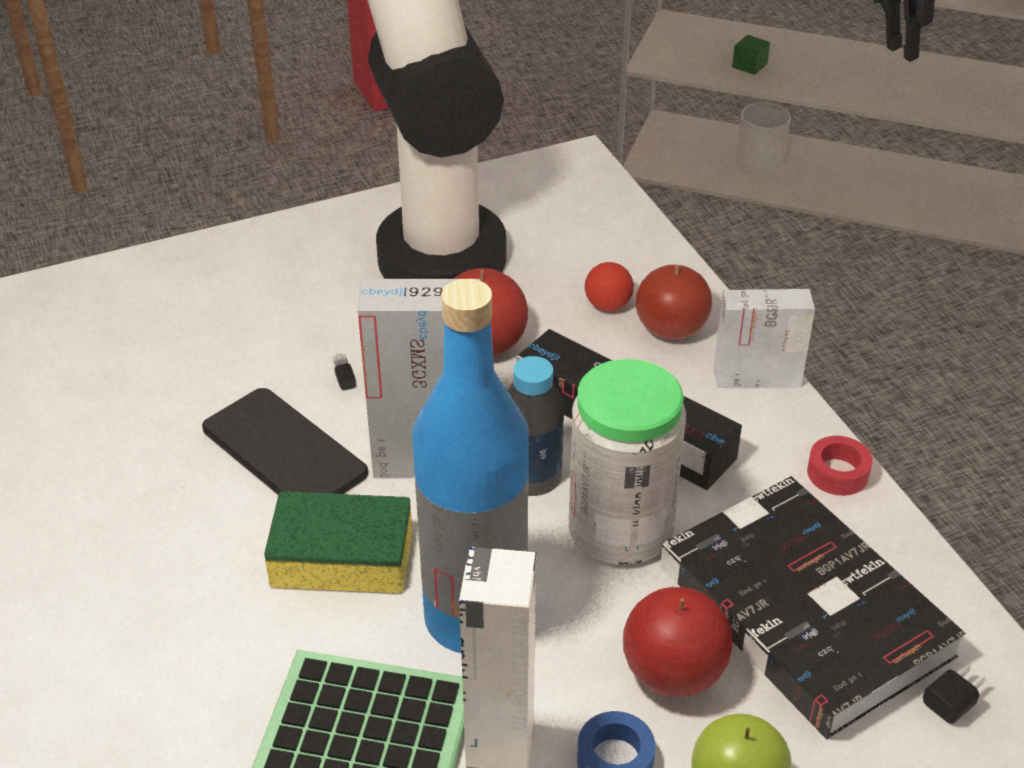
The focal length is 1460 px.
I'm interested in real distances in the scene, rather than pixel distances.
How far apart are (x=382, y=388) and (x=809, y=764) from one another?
41.2 cm

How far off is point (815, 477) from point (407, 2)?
0.499 meters

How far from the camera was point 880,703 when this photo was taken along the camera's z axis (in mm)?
1017

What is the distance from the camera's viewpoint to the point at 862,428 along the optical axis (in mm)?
2264

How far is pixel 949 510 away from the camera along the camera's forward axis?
213.7cm

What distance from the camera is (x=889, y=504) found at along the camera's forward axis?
3.797 ft

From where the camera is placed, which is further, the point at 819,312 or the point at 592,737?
the point at 819,312

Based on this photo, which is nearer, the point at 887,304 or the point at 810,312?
the point at 810,312

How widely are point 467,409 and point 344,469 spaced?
29.1cm

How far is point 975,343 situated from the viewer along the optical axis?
241.3 cm

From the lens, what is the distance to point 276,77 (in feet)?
9.979

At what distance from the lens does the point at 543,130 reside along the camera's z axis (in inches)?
113.82

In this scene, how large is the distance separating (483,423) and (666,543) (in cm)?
24.1

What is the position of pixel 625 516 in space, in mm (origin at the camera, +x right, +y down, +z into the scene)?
(83, 97, 1067)

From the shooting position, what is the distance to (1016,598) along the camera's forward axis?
2015 millimetres

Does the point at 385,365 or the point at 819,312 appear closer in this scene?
the point at 385,365

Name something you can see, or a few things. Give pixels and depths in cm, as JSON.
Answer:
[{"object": "charger", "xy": [952, 695], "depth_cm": 100.0}, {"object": "plug", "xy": [344, 372], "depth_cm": 125.6}]

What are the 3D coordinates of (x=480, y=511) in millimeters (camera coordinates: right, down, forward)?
(-20, 83, 948)
